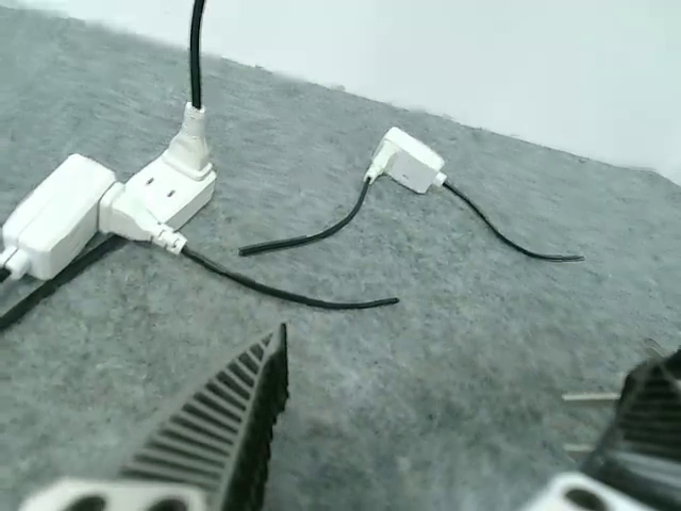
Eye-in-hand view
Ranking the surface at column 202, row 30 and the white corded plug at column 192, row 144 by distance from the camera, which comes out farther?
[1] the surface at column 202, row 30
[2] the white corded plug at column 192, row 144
1
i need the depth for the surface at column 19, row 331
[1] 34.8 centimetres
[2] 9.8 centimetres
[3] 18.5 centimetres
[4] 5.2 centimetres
3
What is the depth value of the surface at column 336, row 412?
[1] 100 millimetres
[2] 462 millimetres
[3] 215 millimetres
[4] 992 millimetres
3
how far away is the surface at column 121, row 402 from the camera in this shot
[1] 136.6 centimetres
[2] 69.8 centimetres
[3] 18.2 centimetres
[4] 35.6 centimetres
3
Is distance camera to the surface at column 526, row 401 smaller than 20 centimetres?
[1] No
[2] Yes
1
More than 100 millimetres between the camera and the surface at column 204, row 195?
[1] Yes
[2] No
1
